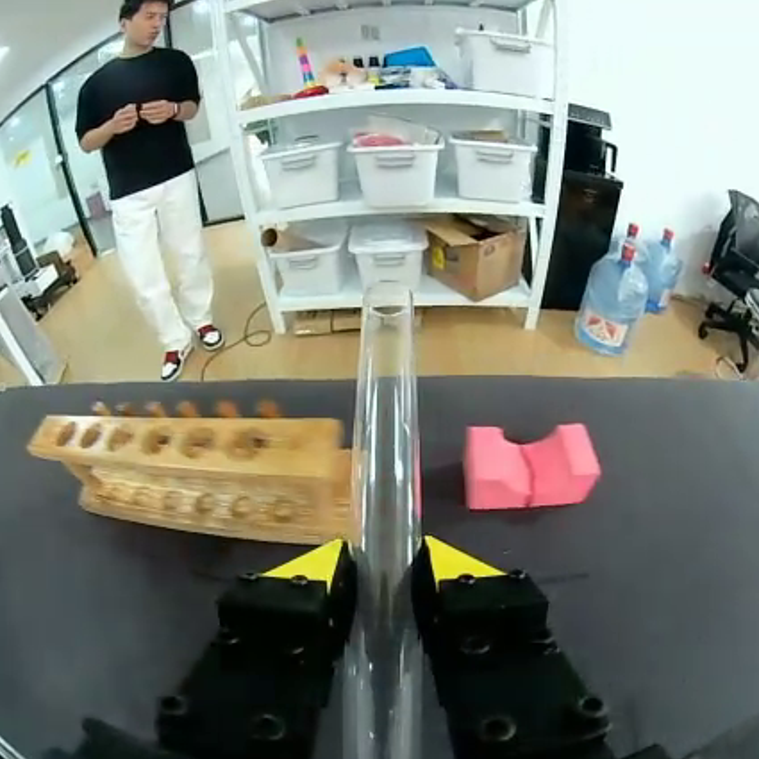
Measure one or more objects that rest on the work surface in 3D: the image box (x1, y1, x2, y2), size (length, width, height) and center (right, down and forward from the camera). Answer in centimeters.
1. pink foam block: [464, 423, 600, 509], [8.7, 4.2, 4.0], [9.7, 6.1, 23.1] cm

